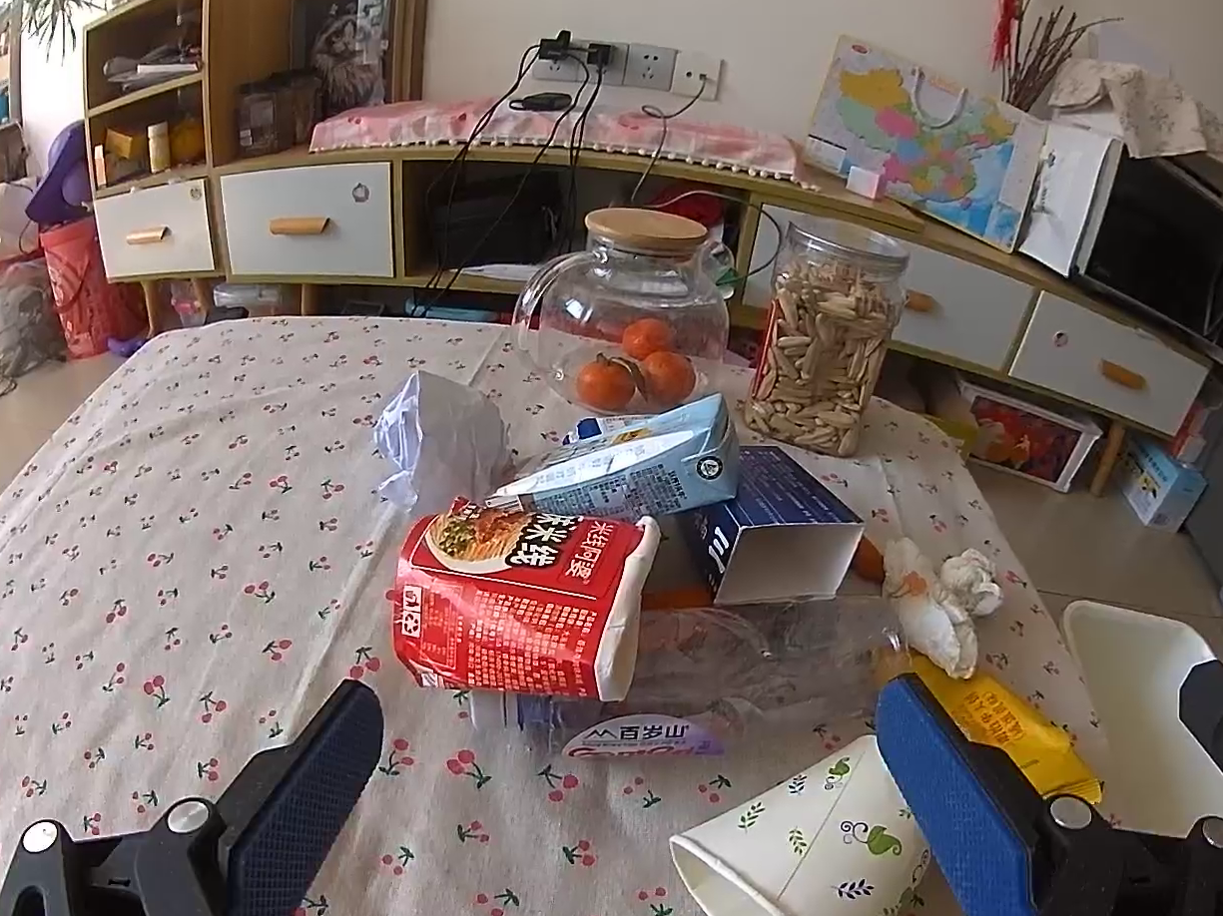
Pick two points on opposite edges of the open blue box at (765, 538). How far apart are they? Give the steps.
Physical span ≈ 6.6 cm
Endpoints: (717, 505), (838, 588)
Span in the image = √((838 - 717)² + (588 - 505)²) = 147 px
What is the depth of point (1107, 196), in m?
0.626
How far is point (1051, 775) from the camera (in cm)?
19.2
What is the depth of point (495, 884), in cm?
19.1
